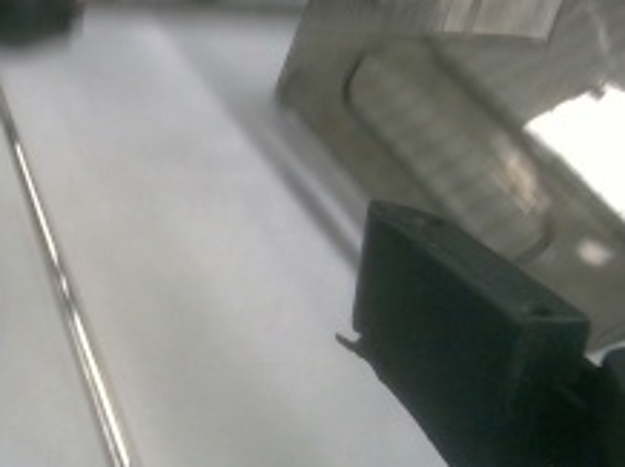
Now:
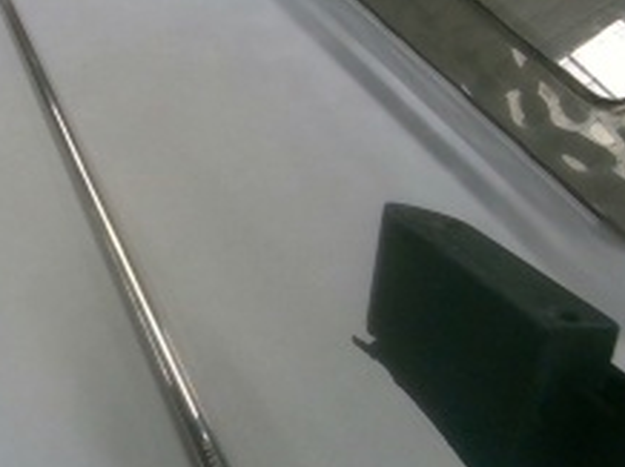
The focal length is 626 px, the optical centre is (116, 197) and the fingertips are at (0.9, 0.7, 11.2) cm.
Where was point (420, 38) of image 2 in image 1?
[362, 170]
